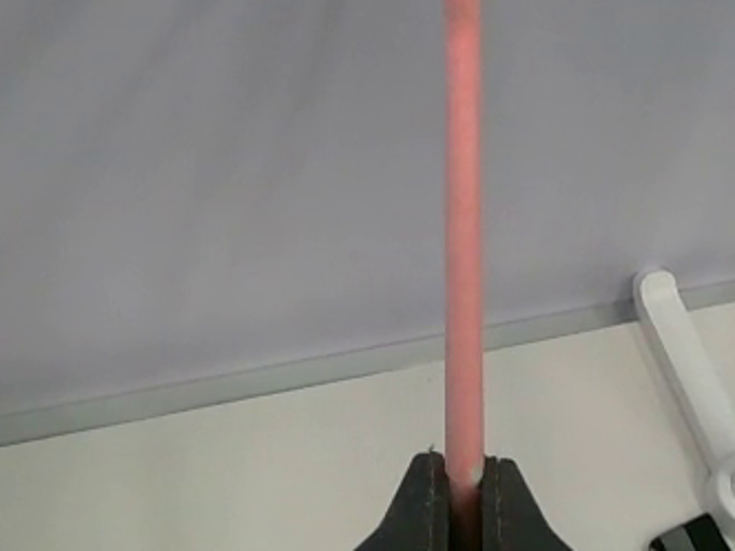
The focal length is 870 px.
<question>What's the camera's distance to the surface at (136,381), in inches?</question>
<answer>That's 24.1 inches.</answer>
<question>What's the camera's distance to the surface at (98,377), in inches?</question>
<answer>That's 23.6 inches.</answer>
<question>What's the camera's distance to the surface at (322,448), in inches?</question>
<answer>That's 23.0 inches.</answer>
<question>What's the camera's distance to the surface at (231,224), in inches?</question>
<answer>That's 19.8 inches.</answer>
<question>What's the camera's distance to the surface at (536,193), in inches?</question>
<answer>That's 21.1 inches.</answer>
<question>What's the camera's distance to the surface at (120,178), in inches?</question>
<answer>That's 18.1 inches.</answer>
